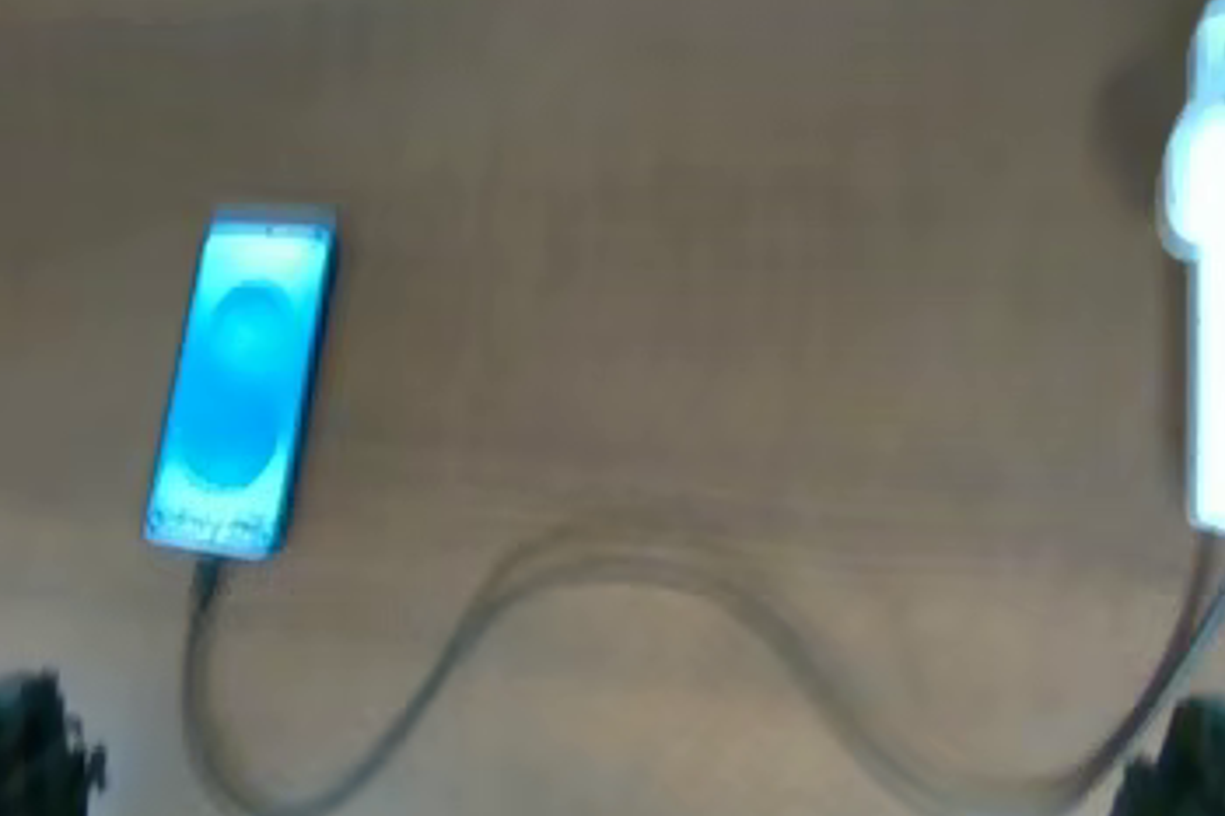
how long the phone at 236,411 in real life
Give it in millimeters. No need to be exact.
It's about 173 mm long.
